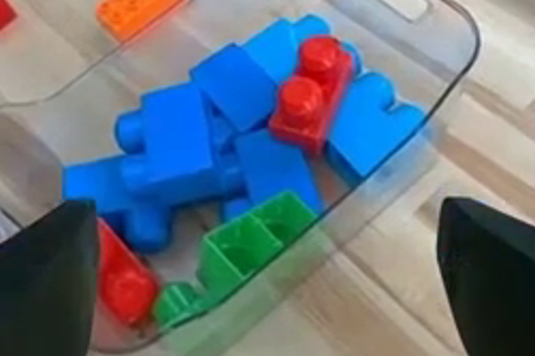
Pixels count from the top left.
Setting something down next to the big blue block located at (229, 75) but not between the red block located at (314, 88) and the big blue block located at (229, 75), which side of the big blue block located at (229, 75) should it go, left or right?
left

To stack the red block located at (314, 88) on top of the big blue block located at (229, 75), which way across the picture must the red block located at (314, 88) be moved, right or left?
left

